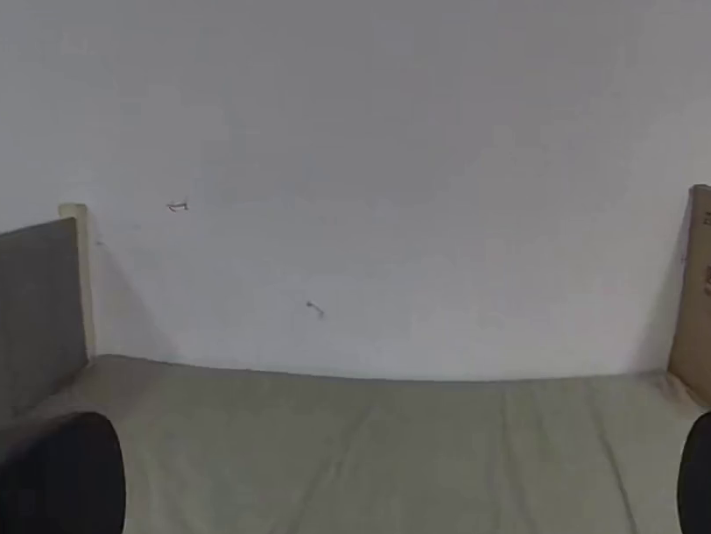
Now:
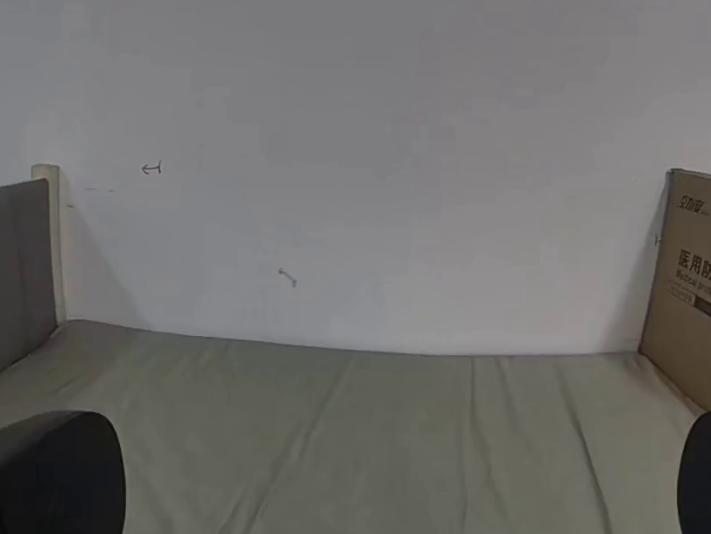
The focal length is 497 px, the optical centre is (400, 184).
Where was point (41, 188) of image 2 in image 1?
[69, 226]
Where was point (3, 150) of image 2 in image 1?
[32, 188]
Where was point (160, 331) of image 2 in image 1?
[191, 364]
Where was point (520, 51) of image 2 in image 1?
[538, 76]
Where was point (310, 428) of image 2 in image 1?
[342, 456]
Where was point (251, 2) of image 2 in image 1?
[271, 38]
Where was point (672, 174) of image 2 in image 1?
[694, 191]
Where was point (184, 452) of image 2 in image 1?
[217, 481]
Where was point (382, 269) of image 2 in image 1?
[409, 297]
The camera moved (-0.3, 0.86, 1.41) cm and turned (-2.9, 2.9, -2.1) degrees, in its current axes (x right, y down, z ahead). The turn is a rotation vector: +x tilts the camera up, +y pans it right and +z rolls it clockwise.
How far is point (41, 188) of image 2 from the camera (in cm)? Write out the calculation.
In image 1: (69, 226)
Lens distortion: too large to triangulate
Depth by eye ~ 95.1 cm
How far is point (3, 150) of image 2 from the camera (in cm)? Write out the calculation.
In image 1: (32, 188)
Lens distortion: too large to triangulate
Depth by eye ~ 100.6 cm
